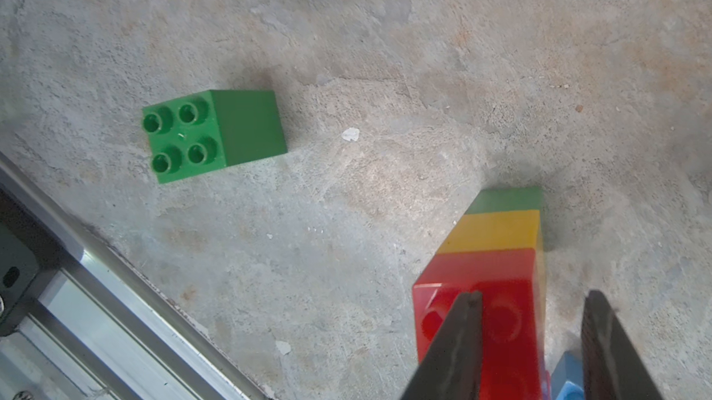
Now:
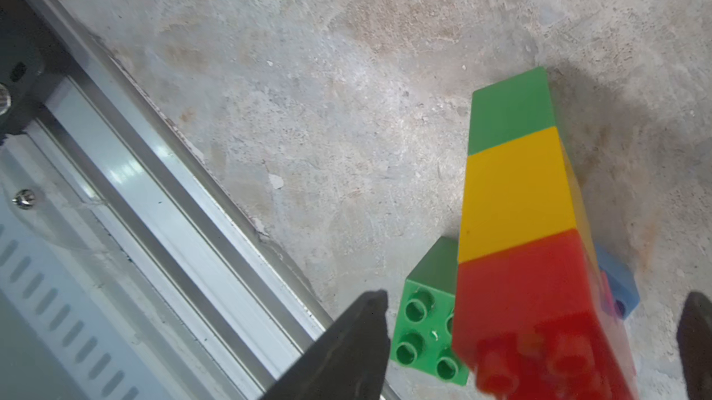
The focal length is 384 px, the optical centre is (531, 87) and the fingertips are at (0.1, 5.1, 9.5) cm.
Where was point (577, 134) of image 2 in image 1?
[563, 272]
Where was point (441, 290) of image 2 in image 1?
out of view
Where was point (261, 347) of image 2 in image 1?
out of view
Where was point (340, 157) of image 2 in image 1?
[344, 317]
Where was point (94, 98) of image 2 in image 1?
[91, 288]
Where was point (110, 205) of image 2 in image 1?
[114, 394]
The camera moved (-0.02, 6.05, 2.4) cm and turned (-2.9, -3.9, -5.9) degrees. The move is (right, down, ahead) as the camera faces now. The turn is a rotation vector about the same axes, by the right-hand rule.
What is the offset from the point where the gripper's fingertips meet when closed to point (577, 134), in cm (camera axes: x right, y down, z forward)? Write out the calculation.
Match in image 1: (563, 272)
Lens distortion: small, but non-square pixels can throw off triangulation
Depth ≈ 17.4 cm
Right of the camera = (x - centre x) × depth / focal length = (577 - 531) × 17.4 / 384 = 2.1 cm
Down from the camera = (y - centre y) × depth / focal length = (134 - 87) × 17.4 / 384 = 2.1 cm
From the fingertips = (right, down, depth) - fingertips = (2.1, 2.1, 17.4) - (0.1, 5.1, 9.5) = (2.0, -3.0, 7.9) cm
Is that point where the fingertips would close? no
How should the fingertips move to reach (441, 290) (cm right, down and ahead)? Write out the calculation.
Match in image 1: out of view, so can't triangulate
Depth ≈ 14.7 cm
Right of the camera ≈ -3.4 cm
Down from the camera ≈ 7.2 cm
From the fingertips = (right, down, depth) - fingertips = (-3.4, 7.2, 14.7) - (0.1, 5.1, 9.5) = (-3.5, 2.1, 5.2) cm
Is that point where the fingertips would close? no
